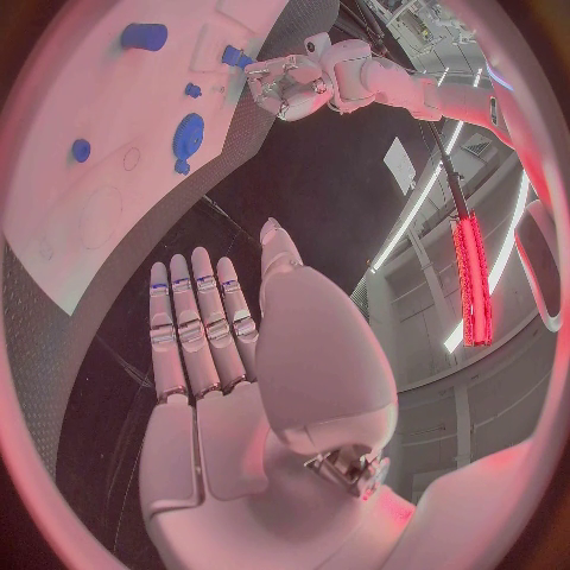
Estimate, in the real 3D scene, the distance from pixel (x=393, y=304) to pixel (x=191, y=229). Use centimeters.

It's about 321.0 cm.

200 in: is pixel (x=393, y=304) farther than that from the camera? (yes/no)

No.

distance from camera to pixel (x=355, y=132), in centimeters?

Around 79.5 cm.

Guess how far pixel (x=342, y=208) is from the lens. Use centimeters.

Pixel (x=342, y=208) sits about 100.2 cm away.

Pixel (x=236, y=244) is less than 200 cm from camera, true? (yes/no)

Yes.

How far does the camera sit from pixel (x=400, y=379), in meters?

It's 1.988 m away.

